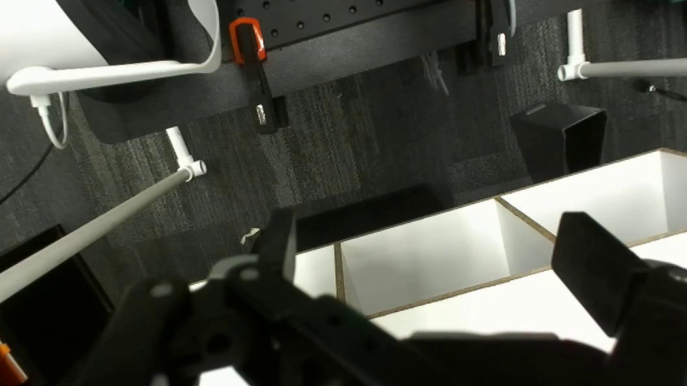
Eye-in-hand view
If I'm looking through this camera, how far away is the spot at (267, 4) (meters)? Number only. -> 0.507
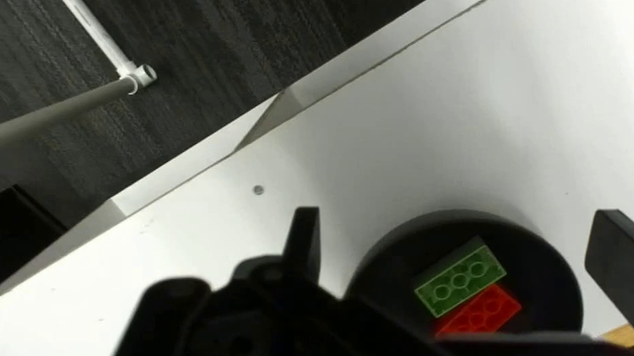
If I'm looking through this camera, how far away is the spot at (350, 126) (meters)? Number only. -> 0.364
